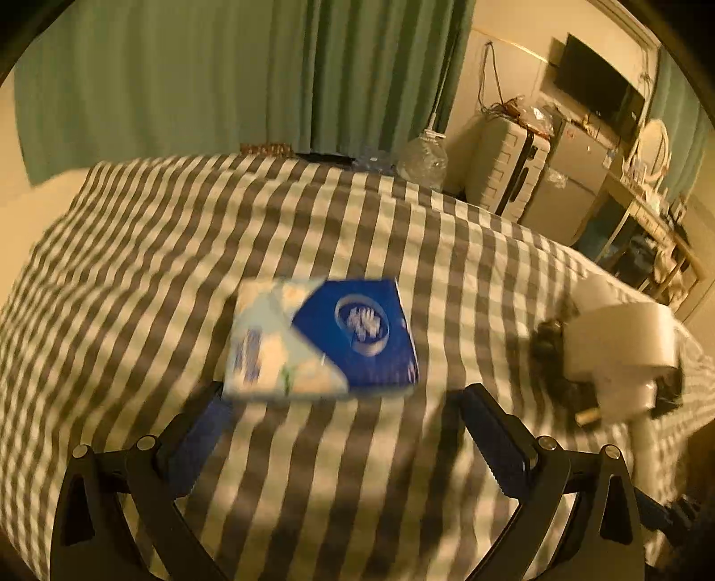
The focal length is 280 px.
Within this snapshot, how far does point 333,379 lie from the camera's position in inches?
3.81

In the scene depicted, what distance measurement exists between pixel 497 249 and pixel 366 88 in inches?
65.55

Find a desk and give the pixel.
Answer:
(648,213)

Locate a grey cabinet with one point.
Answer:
(576, 178)

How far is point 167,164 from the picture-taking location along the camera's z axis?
0.185 meters

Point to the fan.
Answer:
(625, 339)

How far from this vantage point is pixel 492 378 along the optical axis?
11.9cm

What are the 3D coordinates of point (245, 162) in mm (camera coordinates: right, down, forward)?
(-82, -115, 190)

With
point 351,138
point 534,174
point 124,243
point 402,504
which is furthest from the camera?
point 351,138

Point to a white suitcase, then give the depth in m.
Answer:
(509,169), 1.038 m

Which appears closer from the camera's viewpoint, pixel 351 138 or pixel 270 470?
pixel 270 470

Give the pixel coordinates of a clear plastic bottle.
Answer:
[421,160]

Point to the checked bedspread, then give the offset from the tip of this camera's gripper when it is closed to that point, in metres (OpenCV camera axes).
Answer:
(178, 250), offset (-0.103, -0.068, 0.012)

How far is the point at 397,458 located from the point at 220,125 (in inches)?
42.62

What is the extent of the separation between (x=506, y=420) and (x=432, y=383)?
4.2 centimetres

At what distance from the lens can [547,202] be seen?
107.7 cm

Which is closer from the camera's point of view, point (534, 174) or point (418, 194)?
point (418, 194)

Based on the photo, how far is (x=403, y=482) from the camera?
0.088 m

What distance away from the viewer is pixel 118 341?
106mm

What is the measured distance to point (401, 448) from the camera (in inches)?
3.81

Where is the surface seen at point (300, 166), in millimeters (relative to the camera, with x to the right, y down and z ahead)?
(-35, -105, 188)

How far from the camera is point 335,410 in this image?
0.340 ft

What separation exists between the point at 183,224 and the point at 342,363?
14.1 cm
